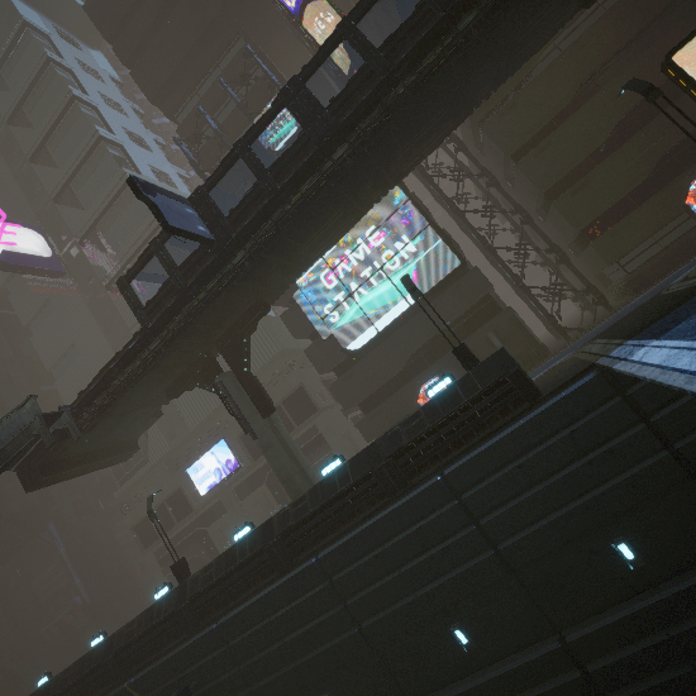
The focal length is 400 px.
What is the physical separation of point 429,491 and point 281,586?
7.33m

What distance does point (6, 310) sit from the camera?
176 ft

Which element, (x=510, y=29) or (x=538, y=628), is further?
(x=510, y=29)

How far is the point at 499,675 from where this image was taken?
12996 mm

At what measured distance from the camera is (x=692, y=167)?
19.2m

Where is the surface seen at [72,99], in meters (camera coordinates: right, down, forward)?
(-28.07, -25.46, 42.24)

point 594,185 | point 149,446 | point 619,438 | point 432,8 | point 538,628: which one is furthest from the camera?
point 149,446

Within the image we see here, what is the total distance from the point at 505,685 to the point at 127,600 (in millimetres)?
42950

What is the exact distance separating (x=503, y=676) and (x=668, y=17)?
31.2 metres

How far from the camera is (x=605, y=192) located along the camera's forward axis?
67.6 feet

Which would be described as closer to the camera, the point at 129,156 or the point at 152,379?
the point at 152,379

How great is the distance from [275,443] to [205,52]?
3045 cm

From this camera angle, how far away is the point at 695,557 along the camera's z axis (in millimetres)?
11107

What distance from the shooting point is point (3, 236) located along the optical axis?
39.5 metres

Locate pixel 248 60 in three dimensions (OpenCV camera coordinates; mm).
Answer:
(-7230, -21139, 29798)

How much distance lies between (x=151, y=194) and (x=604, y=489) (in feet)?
59.7

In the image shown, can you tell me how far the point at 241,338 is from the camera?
2105cm

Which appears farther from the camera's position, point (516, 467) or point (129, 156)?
point (129, 156)

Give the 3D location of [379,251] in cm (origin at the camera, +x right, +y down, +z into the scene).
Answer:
(197, -602, 2504)

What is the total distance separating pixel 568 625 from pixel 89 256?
155 ft

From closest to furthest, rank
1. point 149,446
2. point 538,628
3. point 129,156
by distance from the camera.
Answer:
point 538,628
point 149,446
point 129,156

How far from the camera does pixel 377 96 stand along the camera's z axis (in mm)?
14670

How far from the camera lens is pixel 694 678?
36.2ft
